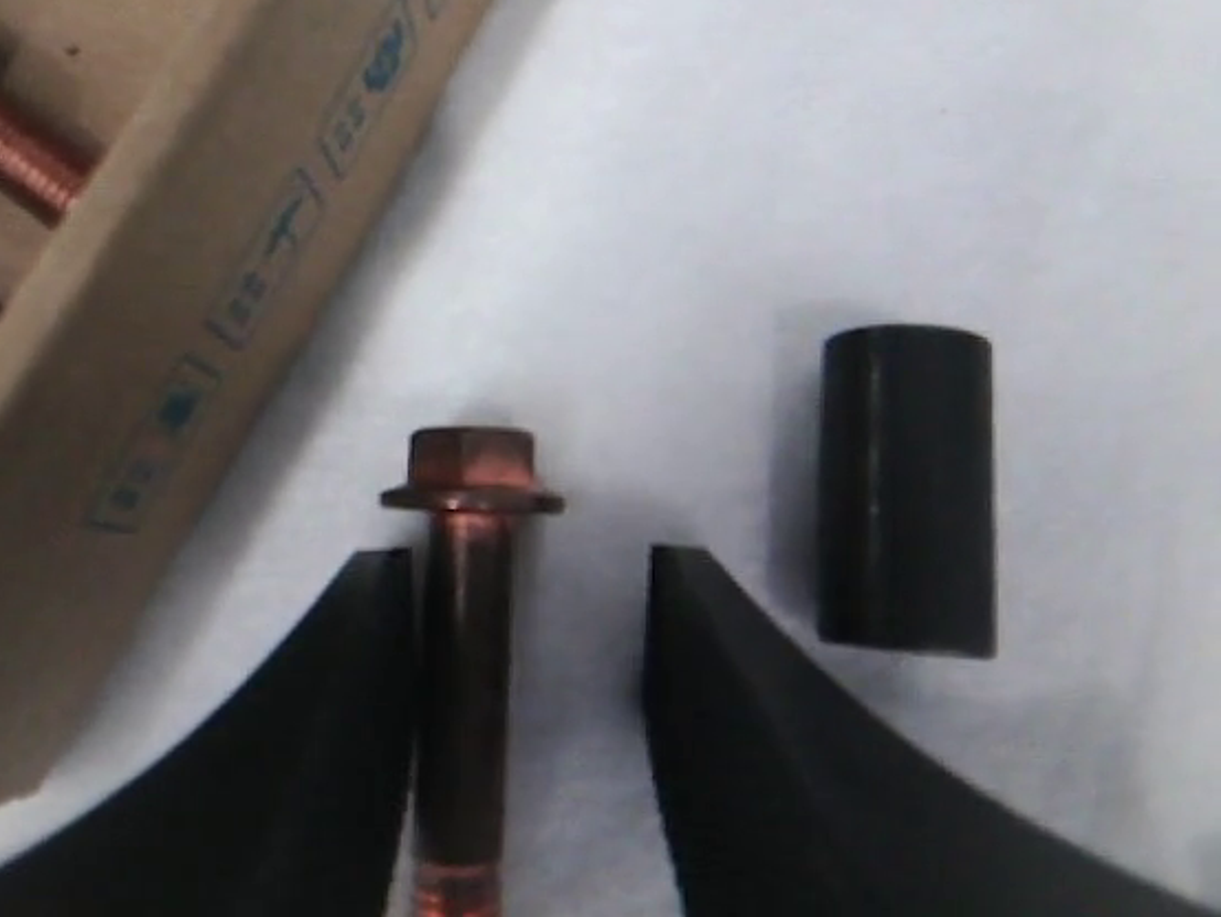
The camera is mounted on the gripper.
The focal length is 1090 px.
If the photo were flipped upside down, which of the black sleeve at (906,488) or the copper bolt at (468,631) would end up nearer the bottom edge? The black sleeve.
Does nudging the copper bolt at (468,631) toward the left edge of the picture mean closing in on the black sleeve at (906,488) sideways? No.
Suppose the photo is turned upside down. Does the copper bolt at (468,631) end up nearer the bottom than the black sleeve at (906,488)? No.
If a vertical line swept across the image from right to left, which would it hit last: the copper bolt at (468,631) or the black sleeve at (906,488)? The copper bolt.
